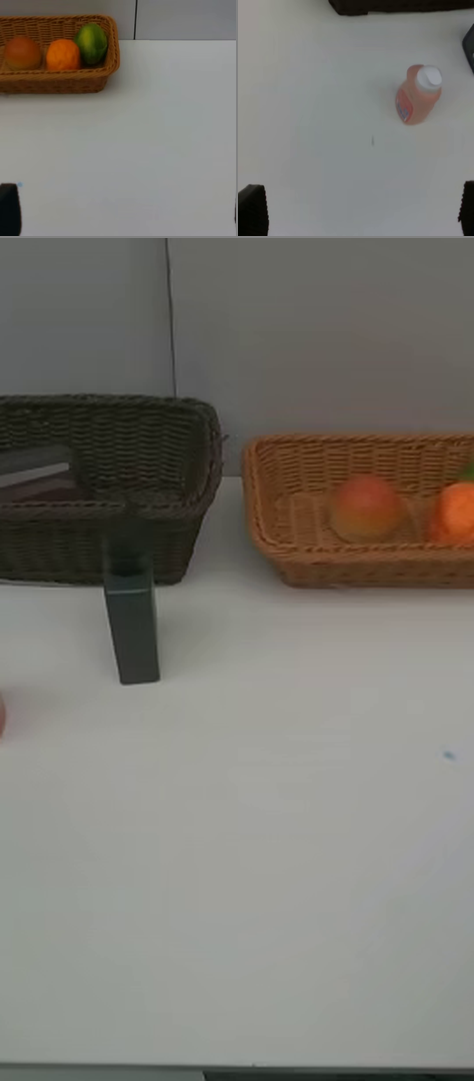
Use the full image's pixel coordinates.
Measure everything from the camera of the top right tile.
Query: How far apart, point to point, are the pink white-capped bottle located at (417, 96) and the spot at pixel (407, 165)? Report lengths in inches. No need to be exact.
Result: Around 4 inches.
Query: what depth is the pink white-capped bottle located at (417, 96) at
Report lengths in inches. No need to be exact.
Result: Around 13 inches.
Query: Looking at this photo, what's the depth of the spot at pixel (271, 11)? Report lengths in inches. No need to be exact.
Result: Around 18 inches.
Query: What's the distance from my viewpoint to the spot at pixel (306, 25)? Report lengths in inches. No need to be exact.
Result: Around 18 inches.
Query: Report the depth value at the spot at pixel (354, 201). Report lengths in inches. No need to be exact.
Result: Around 15 inches.
